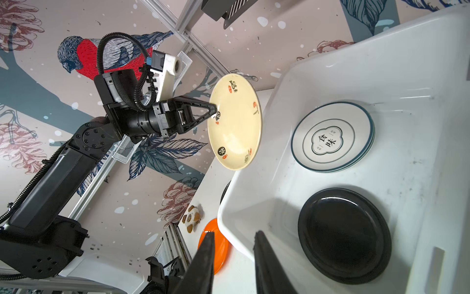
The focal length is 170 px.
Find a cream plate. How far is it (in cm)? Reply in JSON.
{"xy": [235, 125], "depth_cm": 29.8}
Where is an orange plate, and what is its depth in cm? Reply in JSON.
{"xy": [222, 244], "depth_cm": 50.4}
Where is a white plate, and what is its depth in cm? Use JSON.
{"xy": [333, 134], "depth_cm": 39.9}
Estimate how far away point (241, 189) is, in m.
0.392
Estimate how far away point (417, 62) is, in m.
0.279
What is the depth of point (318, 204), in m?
0.352
